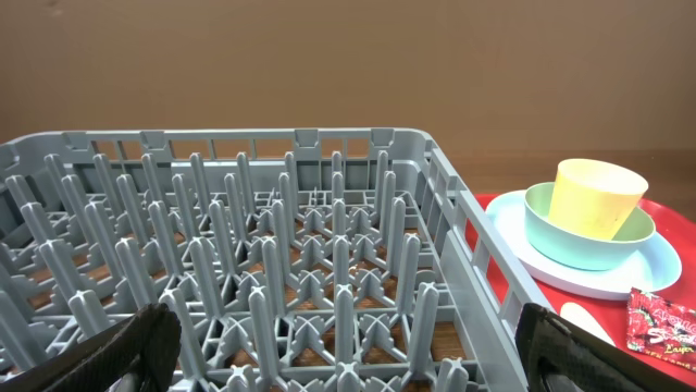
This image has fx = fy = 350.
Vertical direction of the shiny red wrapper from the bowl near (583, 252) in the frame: down
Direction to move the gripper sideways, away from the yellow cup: left.
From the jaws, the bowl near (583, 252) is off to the right as seen in the photo.
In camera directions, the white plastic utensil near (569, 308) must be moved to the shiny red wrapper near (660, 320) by 6.1 cm right, 0.3 cm down and 2.3 cm back.
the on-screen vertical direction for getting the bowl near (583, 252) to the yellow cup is up
